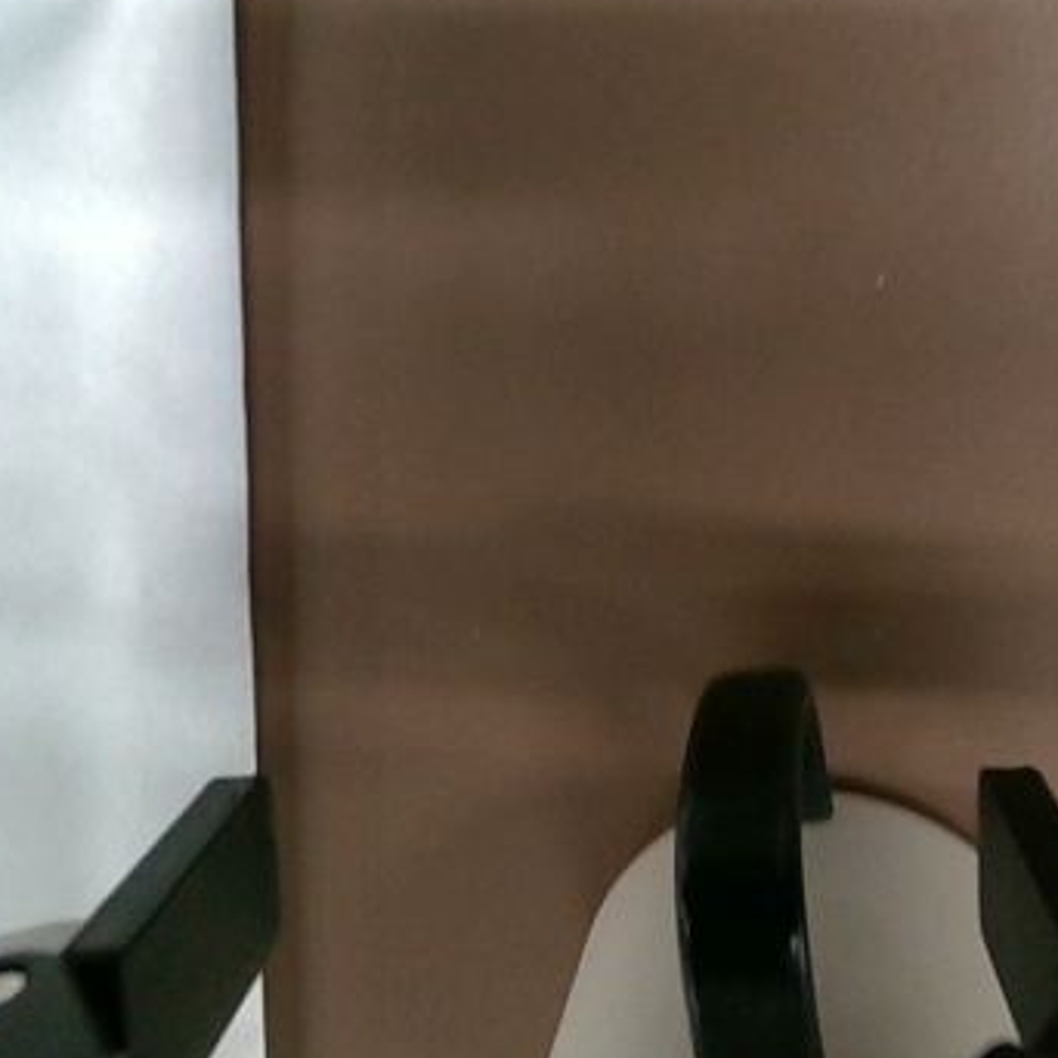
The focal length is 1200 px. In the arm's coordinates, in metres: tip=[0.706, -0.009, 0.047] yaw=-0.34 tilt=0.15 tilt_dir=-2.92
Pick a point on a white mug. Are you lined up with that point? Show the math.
White mug: at (747, 938)
Spot straight below the gripper: (689, 613)
Error right in the image: about 0.017 m
Error up in the image: about -0.009 m
Image right, in the arm's axes = (cos(yaw), sin(yaw)) = (cos(-0.34), sin(-0.34)) = (0.943, -0.333)
Image up, in the arm's axes = (-sin(yaw), cos(yaw)) = (0.333, 0.943)
Move = error right * image right + error up * image up = 0.017 * (0.943, -0.333) + (-0.009) * (0.333, 0.943) = (0.013, -0.014) m
New position = tip + move = (0.706, -0.009) + (0.013, -0.014) = (0.719, -0.023) m
Length of the move = sqrt(0.013^2 + (-0.014)^2) = 0.019 m
Lined up (within 0.02 m)? 0.019 < 0.02, so yes
